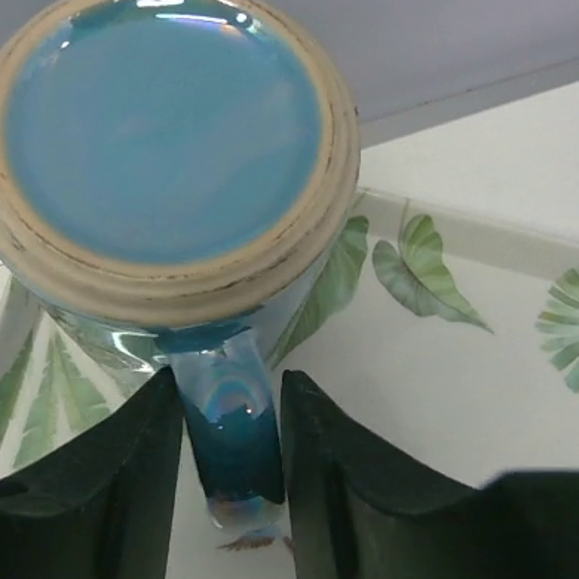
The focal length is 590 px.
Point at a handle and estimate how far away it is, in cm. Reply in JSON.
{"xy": [224, 377], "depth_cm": 11.8}
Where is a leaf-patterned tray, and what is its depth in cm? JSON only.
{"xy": [495, 348], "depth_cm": 22.8}
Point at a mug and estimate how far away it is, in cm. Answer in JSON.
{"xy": [162, 138], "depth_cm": 11.6}
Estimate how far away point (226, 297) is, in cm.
11.2
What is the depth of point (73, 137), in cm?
11.4
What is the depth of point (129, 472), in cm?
8.2
